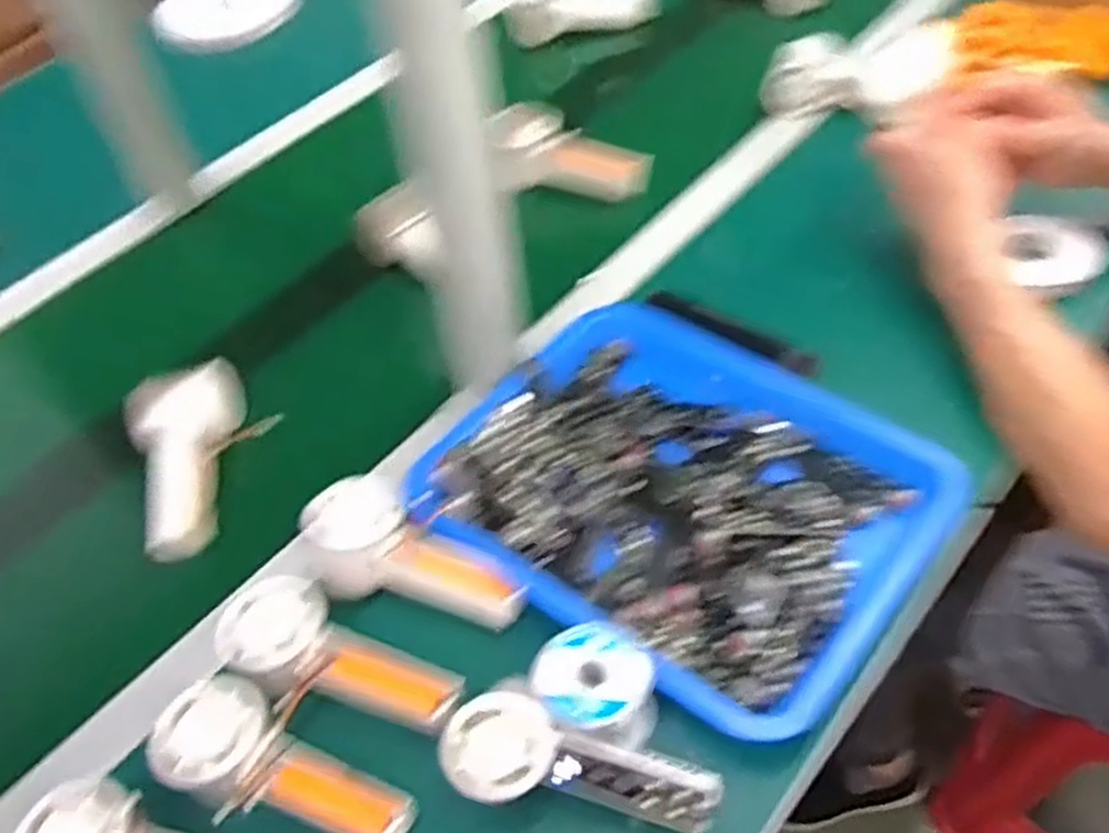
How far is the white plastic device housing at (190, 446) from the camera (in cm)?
67.5
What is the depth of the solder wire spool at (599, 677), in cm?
52.5
